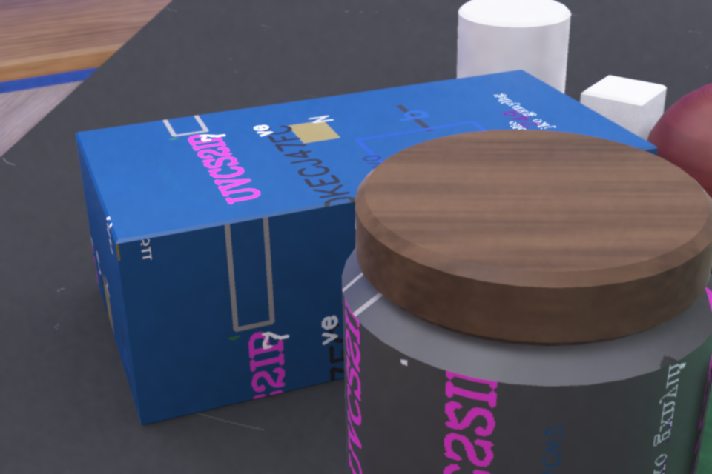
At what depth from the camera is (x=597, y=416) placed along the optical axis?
7.08 inches

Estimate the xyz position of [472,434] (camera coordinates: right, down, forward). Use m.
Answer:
(0.021, 0.036, 0.184)

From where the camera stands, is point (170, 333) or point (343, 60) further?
point (343, 60)

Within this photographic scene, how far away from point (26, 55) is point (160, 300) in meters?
1.317

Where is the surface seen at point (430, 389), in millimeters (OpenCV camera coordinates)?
(14, 28, 185)

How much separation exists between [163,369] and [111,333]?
0.189 feet

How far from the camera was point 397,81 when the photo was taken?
22.11 inches

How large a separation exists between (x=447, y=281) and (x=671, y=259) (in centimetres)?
3.9

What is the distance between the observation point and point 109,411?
296 mm

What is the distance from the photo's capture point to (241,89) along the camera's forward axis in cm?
55.4

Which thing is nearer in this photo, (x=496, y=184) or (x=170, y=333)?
(x=496, y=184)

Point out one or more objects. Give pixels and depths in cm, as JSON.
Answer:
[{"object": "jar", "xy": [527, 309], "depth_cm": 17.3}]

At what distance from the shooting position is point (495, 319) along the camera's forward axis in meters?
0.176

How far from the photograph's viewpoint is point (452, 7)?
2.302 feet

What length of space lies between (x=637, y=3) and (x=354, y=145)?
0.453 m

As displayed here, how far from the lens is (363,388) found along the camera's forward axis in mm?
201

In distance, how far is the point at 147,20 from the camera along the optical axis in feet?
5.421

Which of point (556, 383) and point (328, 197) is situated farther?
point (328, 197)
